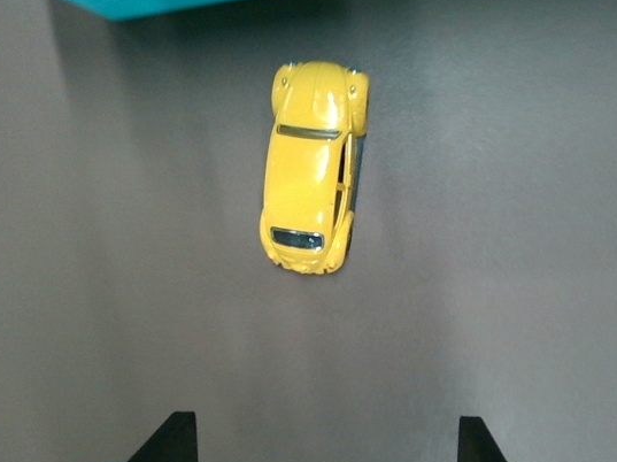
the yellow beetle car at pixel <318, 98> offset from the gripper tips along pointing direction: 0.06 m
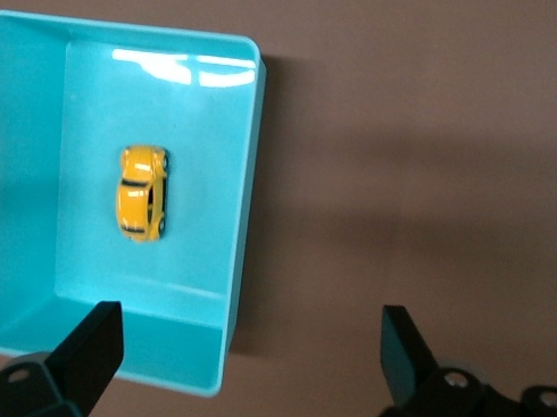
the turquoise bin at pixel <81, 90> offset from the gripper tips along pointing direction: 0.33 m
